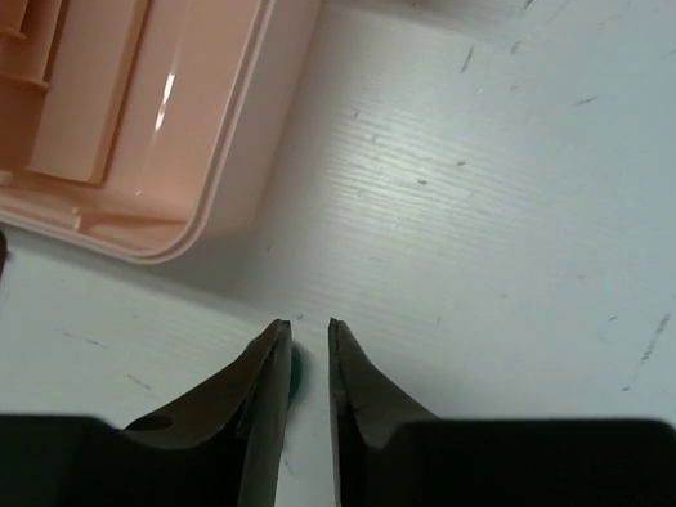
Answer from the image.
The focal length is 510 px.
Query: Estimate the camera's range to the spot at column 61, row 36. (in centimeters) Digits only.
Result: 28.1
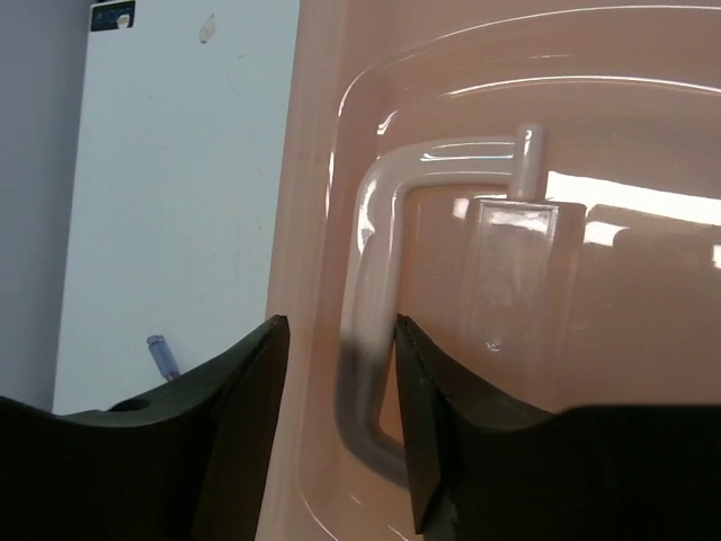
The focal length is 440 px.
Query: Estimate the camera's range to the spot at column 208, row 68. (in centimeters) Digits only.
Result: 50.0
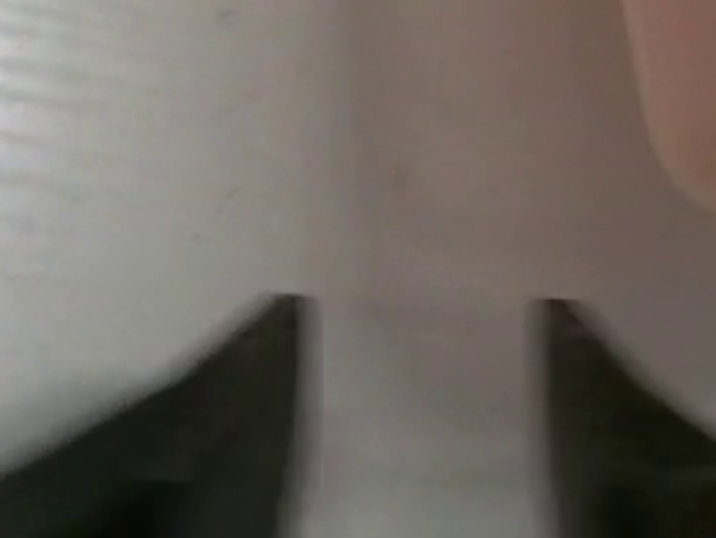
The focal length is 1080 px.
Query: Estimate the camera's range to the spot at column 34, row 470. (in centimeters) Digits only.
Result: 9.1
